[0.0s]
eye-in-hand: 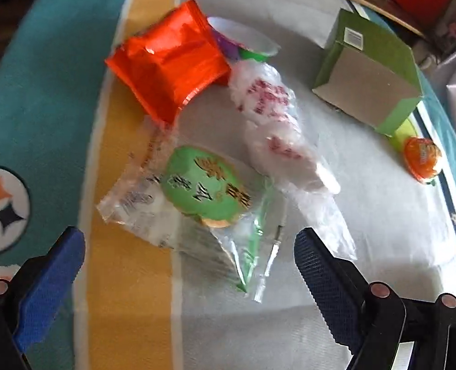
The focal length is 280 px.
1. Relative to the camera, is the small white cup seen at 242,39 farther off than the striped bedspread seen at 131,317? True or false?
True
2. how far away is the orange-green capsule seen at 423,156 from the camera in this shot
9.5 in, roughly.
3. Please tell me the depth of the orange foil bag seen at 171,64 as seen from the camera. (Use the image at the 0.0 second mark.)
Estimated at 6.5 in.
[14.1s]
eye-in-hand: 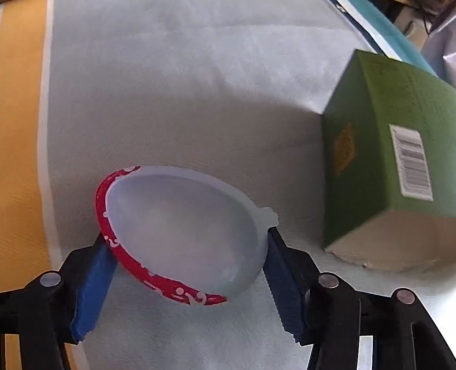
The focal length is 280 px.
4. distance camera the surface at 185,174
Somewhere near 4.7 in.
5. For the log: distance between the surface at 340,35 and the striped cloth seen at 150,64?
I'd say 7.8 in.
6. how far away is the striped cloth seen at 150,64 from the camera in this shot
It's roughly 6.5 in from the lens.
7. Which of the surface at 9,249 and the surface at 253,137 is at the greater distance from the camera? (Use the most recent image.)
I think the surface at 253,137.
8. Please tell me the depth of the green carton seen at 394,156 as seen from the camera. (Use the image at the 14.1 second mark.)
I'd estimate 4.0 in.
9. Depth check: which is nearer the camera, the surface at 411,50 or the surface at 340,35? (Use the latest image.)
That would be the surface at 340,35.
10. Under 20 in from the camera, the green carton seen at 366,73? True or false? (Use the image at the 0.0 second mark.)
True
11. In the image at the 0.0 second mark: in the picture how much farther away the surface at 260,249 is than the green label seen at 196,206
I'd say 1.2 in.
